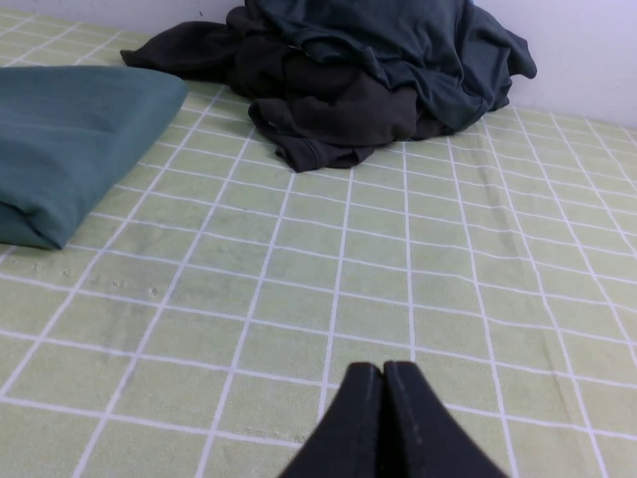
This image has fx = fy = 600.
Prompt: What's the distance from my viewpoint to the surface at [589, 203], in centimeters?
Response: around 53.6 centimetres

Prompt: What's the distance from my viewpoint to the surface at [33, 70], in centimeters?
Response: around 49.1 centimetres

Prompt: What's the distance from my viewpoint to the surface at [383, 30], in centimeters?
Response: around 55.2 centimetres

